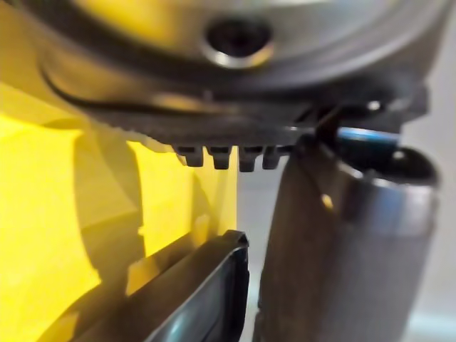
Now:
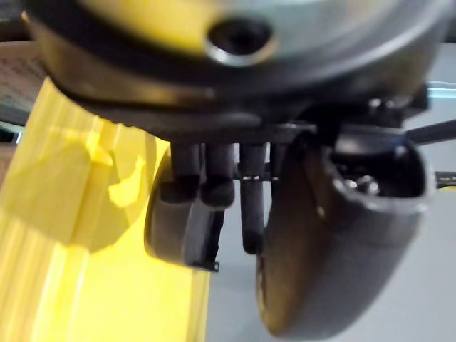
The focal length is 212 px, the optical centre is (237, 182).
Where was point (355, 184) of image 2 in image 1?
moved
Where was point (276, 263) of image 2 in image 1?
on the gripper
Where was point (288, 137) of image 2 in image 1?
on the gripper
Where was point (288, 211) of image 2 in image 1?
on the gripper
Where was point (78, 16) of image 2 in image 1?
on the gripper
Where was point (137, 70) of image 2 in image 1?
on the gripper
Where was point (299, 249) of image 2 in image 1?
on the gripper
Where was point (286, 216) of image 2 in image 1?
on the gripper
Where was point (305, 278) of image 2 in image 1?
on the gripper
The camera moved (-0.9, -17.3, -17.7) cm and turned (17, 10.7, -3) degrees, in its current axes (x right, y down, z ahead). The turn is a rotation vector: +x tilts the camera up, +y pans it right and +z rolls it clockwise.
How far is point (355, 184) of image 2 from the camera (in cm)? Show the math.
Match in image 1: it moved, so can't triangulate
Estimated depth ~ 5.2 cm
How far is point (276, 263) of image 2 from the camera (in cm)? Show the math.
Match in image 1: it moves with the camera, so can't triangulate
Estimated depth ~ 7.2 cm
